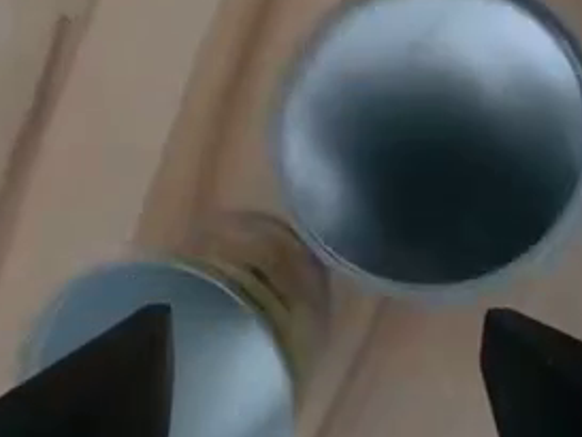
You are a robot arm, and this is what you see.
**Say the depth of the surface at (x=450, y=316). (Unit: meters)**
0.239 meters

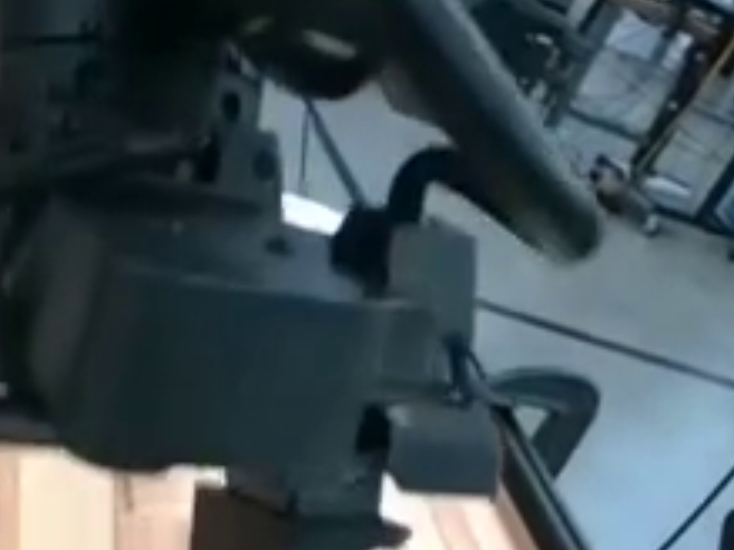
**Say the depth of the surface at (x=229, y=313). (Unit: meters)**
0.165 meters

